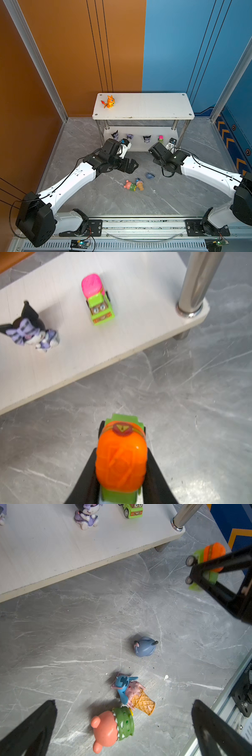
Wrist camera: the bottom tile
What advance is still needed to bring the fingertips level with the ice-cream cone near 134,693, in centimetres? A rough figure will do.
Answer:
To be level with the ice-cream cone near 134,693, the gripper must still advance 9 centimetres.
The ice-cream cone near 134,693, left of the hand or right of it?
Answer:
The lateral correction needed for the ice-cream cone near 134,693 is to the right.
